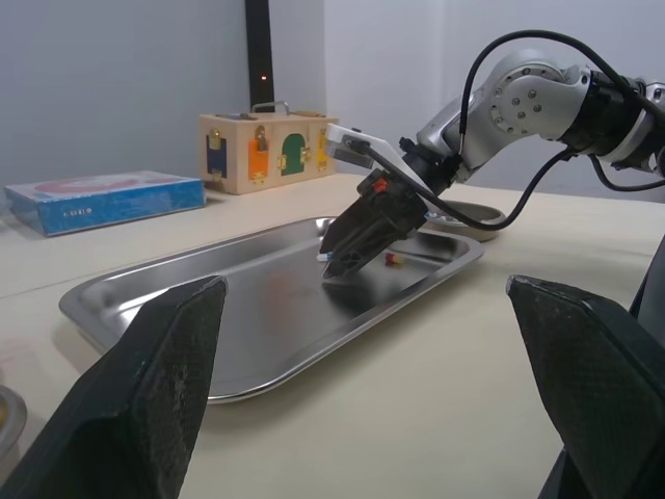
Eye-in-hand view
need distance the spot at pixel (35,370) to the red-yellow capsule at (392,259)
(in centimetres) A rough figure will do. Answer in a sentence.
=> The distance from the spot at pixel (35,370) to the red-yellow capsule at (392,259) is 28 cm.
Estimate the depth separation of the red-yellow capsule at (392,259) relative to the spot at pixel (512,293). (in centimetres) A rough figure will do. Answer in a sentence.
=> The depth gap between the spot at pixel (512,293) and the farther red-yellow capsule at (392,259) is 29 cm.
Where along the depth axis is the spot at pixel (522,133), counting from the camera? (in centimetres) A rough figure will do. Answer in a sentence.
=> Relative to the camera, the spot at pixel (522,133) sits at a depth of 33 cm.
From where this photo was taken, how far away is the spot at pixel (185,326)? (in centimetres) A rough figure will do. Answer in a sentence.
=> Relative to the camera, the spot at pixel (185,326) sits at a depth of 7 cm.
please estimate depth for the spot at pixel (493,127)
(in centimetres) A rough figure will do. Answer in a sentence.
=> From where the picture was taken, the spot at pixel (493,127) is about 33 cm away.
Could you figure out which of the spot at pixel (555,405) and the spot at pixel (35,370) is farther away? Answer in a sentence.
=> Of the spot at pixel (555,405) and the spot at pixel (35,370), the one farther from the camera is the spot at pixel (35,370).
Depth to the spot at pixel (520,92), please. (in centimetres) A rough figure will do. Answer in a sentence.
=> The estimated depth of the spot at pixel (520,92) from the camera is 31 cm.
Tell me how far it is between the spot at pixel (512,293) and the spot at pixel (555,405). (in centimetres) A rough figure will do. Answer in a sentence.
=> The Euclidean distance from the spot at pixel (512,293) to the spot at pixel (555,405) measures 3 cm.
